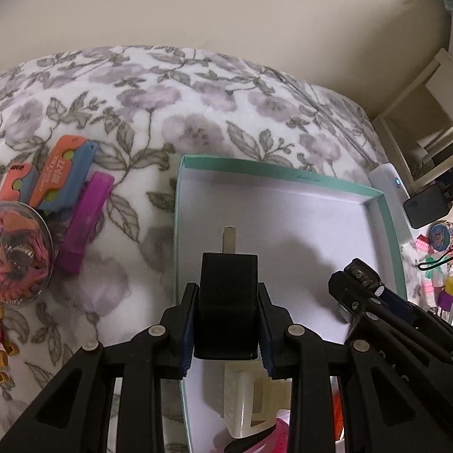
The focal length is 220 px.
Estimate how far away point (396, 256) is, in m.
0.188
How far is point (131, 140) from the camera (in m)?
0.173
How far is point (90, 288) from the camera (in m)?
0.130
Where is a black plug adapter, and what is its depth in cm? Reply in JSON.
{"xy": [229, 302], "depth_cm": 9.4}
